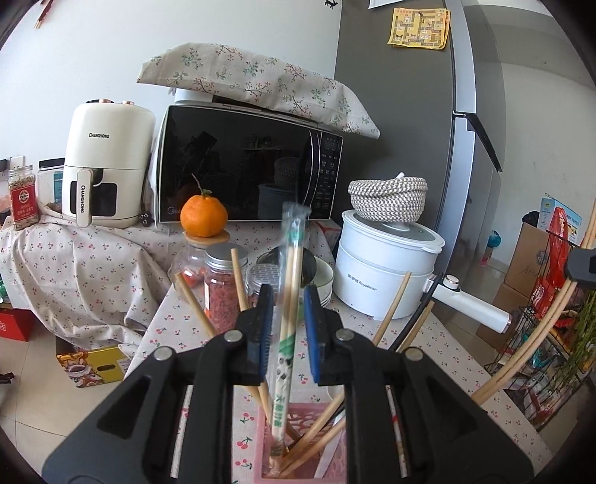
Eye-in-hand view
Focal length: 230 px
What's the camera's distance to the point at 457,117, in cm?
Looks like 42.6 cm.
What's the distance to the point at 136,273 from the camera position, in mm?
407 mm, roughly.
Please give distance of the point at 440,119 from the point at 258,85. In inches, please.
The distance is about 19.2 in.
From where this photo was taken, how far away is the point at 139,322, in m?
Roughly 0.431 m from the viewpoint.
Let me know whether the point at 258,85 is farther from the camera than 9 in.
Yes
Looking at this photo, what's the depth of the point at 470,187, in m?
It's 0.444 m away.
